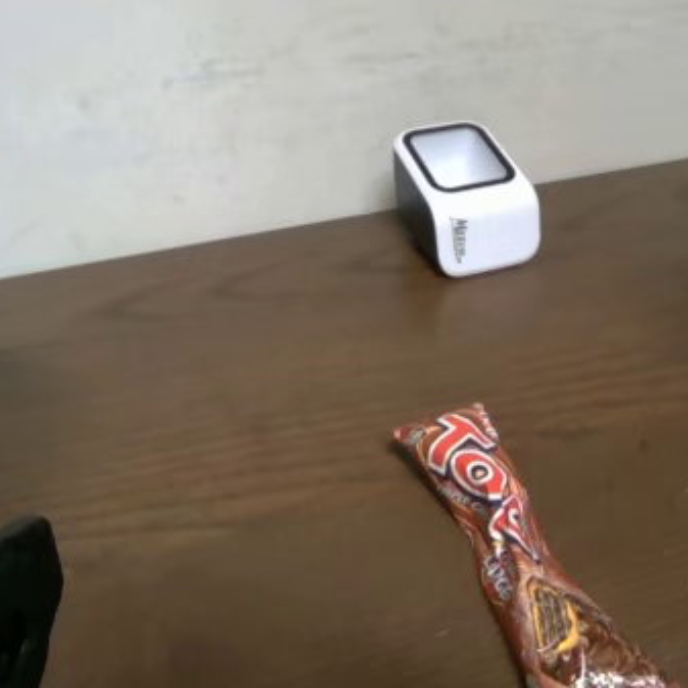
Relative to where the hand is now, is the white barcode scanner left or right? Right
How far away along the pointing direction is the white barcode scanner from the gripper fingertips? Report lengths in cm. 41.6 centimetres
